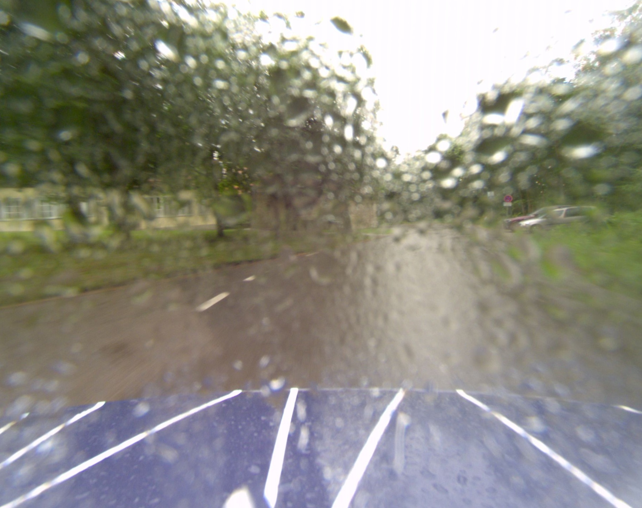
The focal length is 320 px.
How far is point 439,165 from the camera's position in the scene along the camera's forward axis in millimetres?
58132

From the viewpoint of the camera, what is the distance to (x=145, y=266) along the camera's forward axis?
9.97m

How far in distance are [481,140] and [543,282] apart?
33.7m

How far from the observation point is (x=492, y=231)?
97.3 ft

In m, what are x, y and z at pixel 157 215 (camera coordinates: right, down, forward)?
(-15.12, -3.56, 28.28)

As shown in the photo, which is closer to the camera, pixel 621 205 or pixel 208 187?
pixel 208 187

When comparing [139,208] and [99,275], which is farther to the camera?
[139,208]

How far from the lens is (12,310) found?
22.0 ft

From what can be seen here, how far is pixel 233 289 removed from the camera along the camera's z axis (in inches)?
328

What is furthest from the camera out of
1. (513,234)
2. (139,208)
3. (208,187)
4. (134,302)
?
(139,208)

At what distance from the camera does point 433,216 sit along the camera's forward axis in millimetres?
67068

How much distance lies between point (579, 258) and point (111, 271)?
45.9 feet

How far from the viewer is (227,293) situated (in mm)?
7889

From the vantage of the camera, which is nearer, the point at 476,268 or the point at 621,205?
the point at 476,268

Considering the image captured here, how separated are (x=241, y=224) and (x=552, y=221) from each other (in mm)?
24218

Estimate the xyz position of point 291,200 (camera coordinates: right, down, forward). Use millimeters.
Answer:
(-2979, -5214, 30833)

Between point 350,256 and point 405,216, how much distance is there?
6722 centimetres

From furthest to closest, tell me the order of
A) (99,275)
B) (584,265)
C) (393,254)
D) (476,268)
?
1. (393,254)
2. (476,268)
3. (584,265)
4. (99,275)

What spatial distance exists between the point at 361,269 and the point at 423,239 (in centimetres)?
1324

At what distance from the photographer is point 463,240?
21214mm

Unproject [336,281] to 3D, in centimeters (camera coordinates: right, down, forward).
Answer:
(40, 74, 924)

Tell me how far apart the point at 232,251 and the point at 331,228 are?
24153 millimetres

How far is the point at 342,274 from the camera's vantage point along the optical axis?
10.4m
